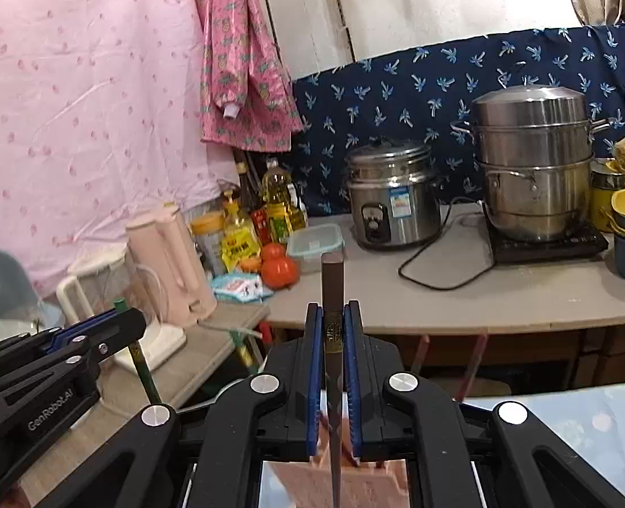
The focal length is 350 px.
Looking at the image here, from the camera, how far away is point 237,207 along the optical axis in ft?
3.152

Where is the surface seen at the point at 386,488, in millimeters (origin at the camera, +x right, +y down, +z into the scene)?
(61, 210, 258)

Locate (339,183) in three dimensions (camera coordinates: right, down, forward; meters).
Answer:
(0.096, -0.251, 1.242)

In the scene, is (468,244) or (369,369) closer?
(369,369)

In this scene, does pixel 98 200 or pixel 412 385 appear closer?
pixel 412 385

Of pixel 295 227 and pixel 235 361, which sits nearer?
pixel 235 361

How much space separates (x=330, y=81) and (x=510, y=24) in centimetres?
64.1

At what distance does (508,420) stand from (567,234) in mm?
778

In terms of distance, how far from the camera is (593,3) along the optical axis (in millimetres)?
594

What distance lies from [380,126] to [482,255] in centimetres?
53.7

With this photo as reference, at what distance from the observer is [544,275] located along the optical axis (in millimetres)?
619

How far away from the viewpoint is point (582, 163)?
0.556 meters

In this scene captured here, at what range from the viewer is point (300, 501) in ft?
1.084

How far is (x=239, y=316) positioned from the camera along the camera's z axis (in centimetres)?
73.1

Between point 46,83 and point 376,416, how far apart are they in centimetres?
93.3

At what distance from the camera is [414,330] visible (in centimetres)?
60.9

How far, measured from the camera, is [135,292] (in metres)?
0.621
